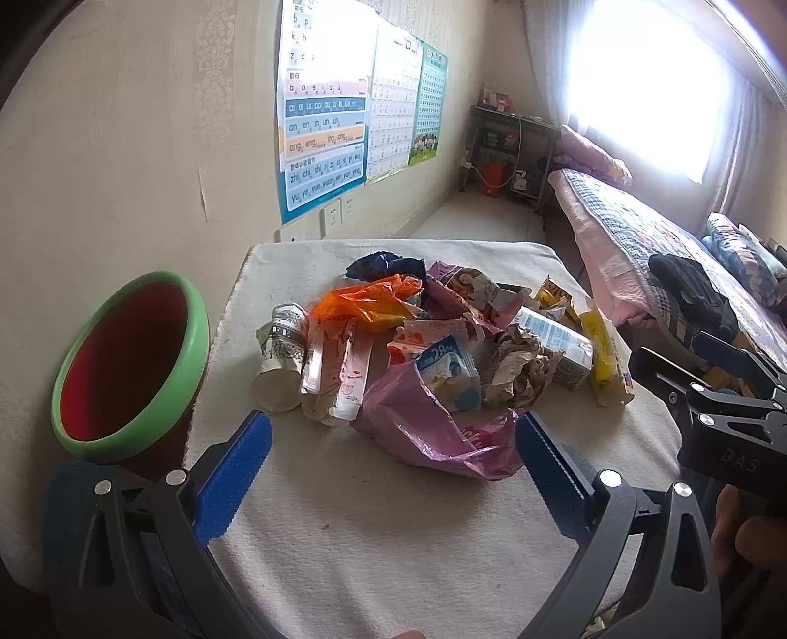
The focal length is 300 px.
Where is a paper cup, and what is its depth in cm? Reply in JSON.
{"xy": [281, 359], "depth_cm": 23.2}
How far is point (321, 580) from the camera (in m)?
0.145
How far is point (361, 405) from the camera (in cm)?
22.0
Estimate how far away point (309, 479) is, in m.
0.201
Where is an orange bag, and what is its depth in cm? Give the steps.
Position in the image: (366, 303)
Edges: (317, 320), (408, 298)
Span in the image = √((408 - 317)² + (320 - 298)²) = 94 px
Real span ≈ 9.2 cm
Depth = focal length · real span / span in the image = 300 · 9.2 / 94 = 29.4 cm
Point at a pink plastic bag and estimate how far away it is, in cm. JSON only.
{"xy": [417, 428], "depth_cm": 20.6}
